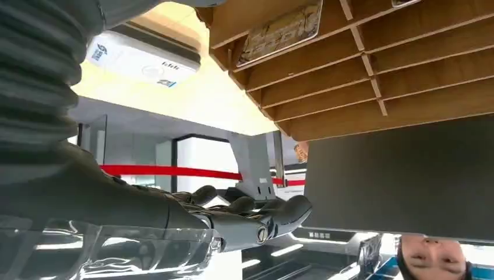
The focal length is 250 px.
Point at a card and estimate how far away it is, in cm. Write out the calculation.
Location: (281, 31)
Edge pixels: (241, 50), (320, 16)
Size in the image = √((320 − 241)² + (50 − 16)²) = 86 px
Real size ≈ 5.4 cm
Depth = focal length × real size ÷ size in the image = 250 × 5.4 ÷ 86 = 15.7 cm
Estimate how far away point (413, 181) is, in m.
0.265
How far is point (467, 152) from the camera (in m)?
0.250
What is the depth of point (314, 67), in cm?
20.2
